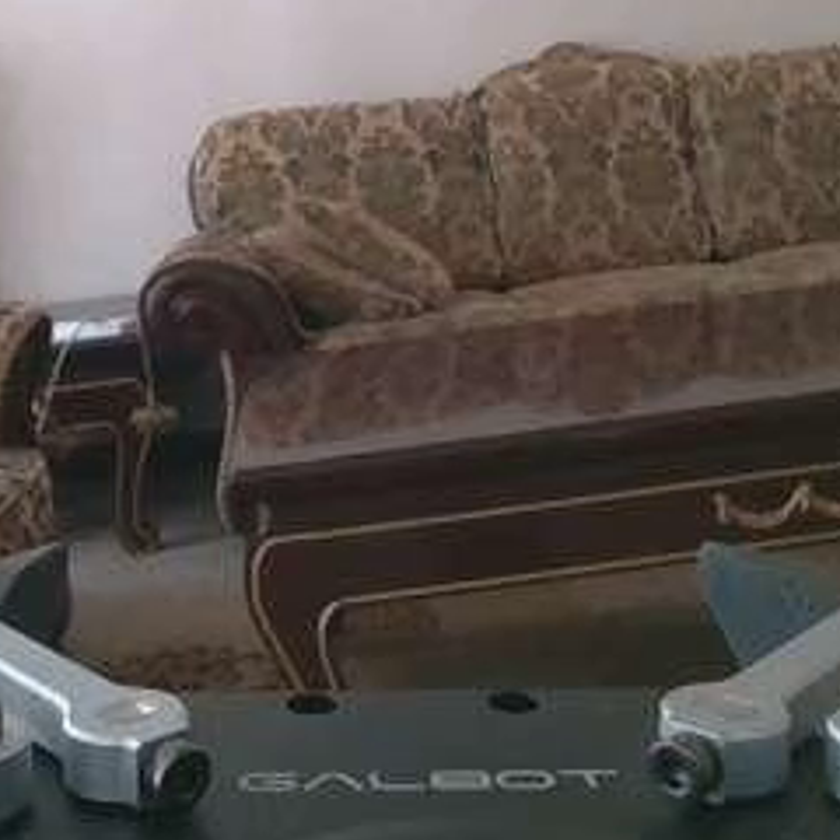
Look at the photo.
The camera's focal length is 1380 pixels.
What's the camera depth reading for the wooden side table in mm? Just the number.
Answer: 3066
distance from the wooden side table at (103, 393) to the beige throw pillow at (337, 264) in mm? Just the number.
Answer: 595
